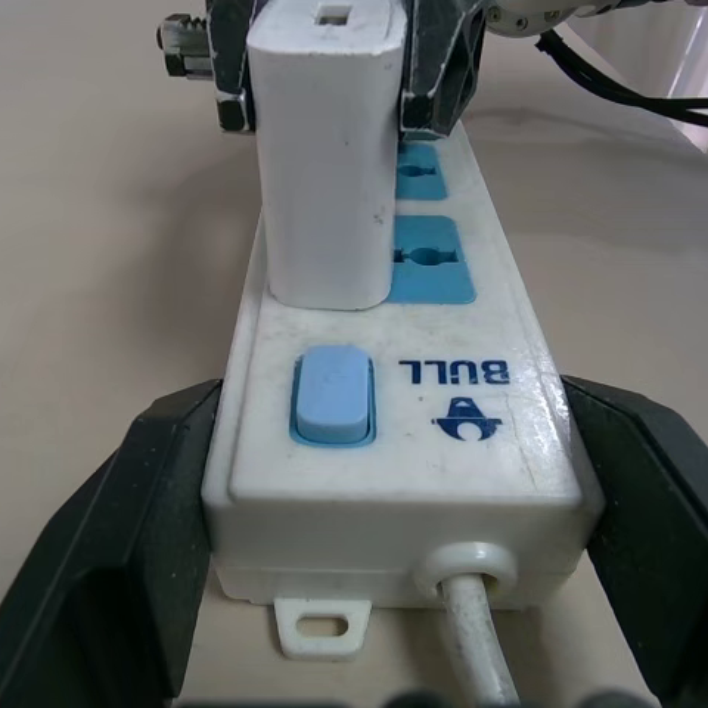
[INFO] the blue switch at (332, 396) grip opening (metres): 0.012
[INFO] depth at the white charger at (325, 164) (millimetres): 87
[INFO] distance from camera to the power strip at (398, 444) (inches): 3.4
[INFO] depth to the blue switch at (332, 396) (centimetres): 8.9
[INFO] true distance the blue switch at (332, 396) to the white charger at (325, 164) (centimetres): 3.5
